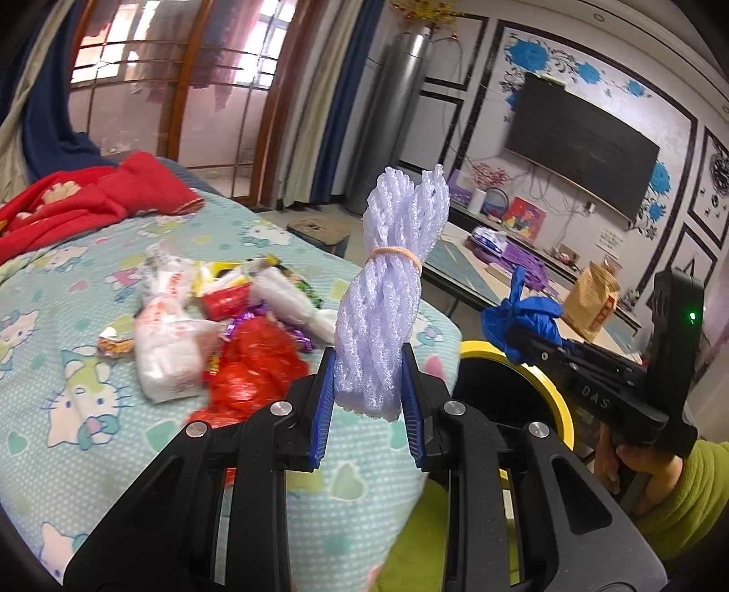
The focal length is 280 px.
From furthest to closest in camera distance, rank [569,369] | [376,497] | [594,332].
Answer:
[594,332] → [376,497] → [569,369]

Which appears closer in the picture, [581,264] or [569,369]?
[569,369]

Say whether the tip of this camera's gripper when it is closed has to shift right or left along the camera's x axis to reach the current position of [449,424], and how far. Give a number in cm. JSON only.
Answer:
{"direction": "right", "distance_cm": 2.4}

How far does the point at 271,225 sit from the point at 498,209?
6.768ft

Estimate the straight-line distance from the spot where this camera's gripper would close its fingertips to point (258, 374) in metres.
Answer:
0.095

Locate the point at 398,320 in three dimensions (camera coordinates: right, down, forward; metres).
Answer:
(0.015, 0.013, 0.119)

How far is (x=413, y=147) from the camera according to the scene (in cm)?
229.5

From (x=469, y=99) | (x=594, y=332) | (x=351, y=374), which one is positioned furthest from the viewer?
(x=469, y=99)

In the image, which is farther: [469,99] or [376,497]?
[469,99]

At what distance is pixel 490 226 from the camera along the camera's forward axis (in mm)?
1814

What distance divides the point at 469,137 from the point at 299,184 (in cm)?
147.2

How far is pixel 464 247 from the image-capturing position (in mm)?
1184

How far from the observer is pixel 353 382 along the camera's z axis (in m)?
0.108

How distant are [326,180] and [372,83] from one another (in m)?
1.030

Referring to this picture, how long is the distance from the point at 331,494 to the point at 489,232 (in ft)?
3.870

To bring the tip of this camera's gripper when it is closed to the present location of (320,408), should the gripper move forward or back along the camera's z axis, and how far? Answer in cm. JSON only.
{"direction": "back", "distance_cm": 4.9}

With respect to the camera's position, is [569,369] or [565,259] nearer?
[569,369]

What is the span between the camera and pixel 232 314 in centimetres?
26.5

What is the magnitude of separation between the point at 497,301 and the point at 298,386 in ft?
2.827

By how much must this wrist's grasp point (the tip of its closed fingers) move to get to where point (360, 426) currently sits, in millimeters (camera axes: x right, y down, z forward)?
(-3, 76, 80)

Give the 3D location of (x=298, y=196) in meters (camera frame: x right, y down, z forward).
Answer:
(-0.511, -0.731, 2.063)

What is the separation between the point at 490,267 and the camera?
999 millimetres

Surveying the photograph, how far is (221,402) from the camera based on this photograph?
6.06 inches

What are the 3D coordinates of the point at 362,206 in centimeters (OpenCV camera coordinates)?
(-1.7, -74.6, 240.9)

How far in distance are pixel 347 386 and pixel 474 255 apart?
1.135 m

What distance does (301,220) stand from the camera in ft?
4.747

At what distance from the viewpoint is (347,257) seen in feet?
5.801
